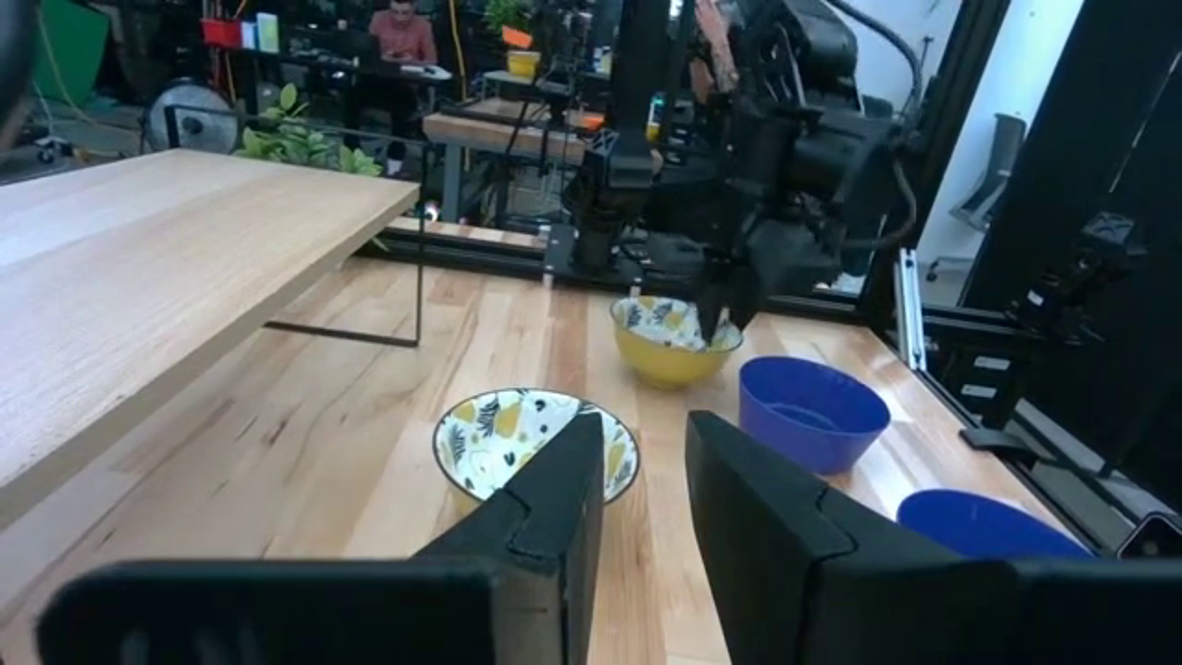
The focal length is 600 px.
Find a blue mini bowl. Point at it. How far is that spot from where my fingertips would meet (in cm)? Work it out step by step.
Where the fingertips would meet: at (650, 442), depth ~ 11.0 cm
Blue mini bowl: at (806, 390), depth ~ 53.9 cm
Ahead = object depth - fingertip depth = 53.9 - 11.0 = 42.9 cm
Right of the fingertips ~ 18.1 cm
Down from the fingertips ~ 2.8 cm
Distance = sqrt(ahead**2 + right**2 + down**2) = sqrt(42.9**2 + 18.1**2 + 2.8**2) = 46.6 cm
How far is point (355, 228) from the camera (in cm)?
37.3
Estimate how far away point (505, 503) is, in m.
0.071
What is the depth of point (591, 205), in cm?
68.7
